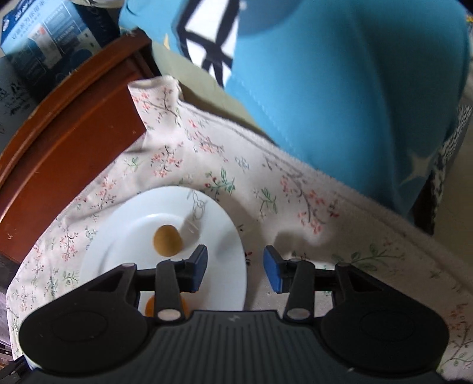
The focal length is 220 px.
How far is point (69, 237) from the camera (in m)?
0.264
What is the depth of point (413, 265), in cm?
7.8
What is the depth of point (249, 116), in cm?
11.7
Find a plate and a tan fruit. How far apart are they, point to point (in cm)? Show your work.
Plate: pixel (118, 236), depth ≈ 22.7 cm
Tan fruit: pixel (167, 241), depth ≈ 19.6 cm
Difference across the image ≈ 7.1 cm
Depth difference = 22.7 − 19.6 = 3.1 cm
Total distance = √(difference across the image² + depth difference²) = √(7.1² + 3.1²) = 7.7 cm
